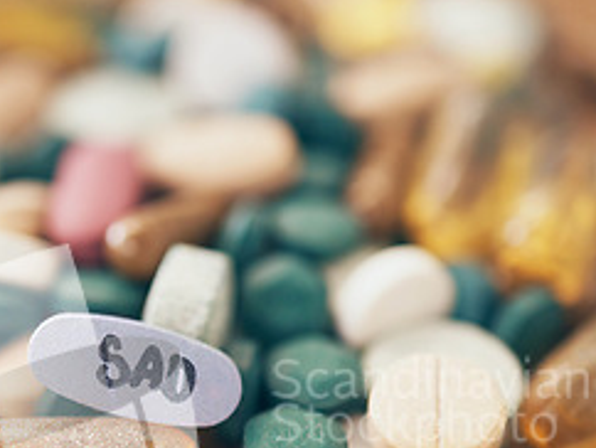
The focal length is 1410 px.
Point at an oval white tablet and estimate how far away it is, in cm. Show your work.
Pixel: (134, 370)
Endpoints: (30, 343), (240, 395)
Span in the image = sqrt((240 - 30)^2 + (395 - 343)^2) = 216 px
Physical span: about 2.0 cm
Depth = focal length * physical span / span in the image = 1410 * 2.0 / 216 = 13.1 cm
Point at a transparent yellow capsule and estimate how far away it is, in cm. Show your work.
Pixel: (557, 225)
Endpoints: (552, 129), (562, 304)
Span in the image = sqrt((562 - 552)^2 + (304 - 129)^2) = 175 px
Physical span: about 1.9 cm
Depth = focal length * physical span / span in the image = 1410 * 1.9 / 175 = 15.3 cm
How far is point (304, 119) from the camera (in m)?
0.172
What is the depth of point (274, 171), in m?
0.161
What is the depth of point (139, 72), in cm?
18.5
